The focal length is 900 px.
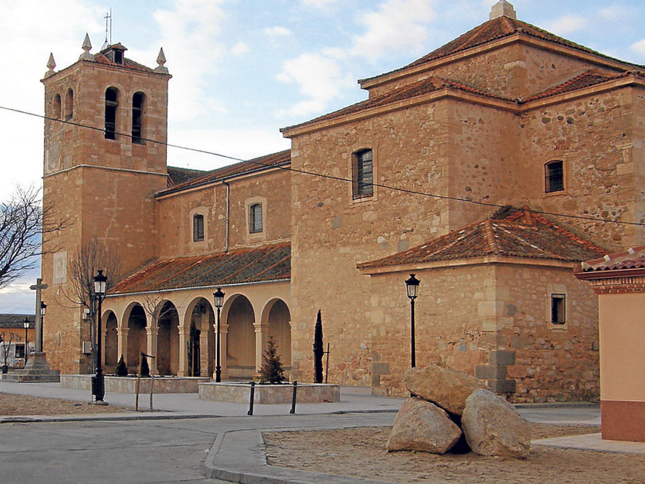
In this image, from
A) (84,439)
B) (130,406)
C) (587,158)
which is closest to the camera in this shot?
(84,439)

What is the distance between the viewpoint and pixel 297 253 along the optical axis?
29.2 meters

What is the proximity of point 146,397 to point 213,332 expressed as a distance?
47.0 feet

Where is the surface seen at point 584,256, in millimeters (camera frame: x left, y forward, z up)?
(-6456, 22246, -368)

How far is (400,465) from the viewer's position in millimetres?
10362

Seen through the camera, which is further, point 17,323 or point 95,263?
point 17,323

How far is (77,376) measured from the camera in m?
29.0

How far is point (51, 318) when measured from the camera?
43.5 m

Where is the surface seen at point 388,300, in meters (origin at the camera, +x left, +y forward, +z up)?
(-1.74, 23.65, -1.54)

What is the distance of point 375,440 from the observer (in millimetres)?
13111

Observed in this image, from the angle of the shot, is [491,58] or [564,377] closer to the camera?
[564,377]

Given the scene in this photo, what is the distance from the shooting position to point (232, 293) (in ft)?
110

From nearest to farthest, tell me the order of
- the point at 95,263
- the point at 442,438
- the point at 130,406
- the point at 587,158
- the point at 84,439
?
the point at 442,438, the point at 84,439, the point at 130,406, the point at 587,158, the point at 95,263

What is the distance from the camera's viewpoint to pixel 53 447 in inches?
477

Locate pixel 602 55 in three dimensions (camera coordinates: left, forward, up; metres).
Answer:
(-8.83, 28.52, 5.88)

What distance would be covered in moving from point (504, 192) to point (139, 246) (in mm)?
22347

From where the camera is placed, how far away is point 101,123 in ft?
137

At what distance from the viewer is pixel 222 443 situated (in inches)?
486

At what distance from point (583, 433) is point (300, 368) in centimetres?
1489

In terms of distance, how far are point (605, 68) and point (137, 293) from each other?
21070 millimetres

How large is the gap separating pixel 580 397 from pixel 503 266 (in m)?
3.91

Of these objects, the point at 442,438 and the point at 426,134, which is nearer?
the point at 442,438

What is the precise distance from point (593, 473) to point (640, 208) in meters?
14.7
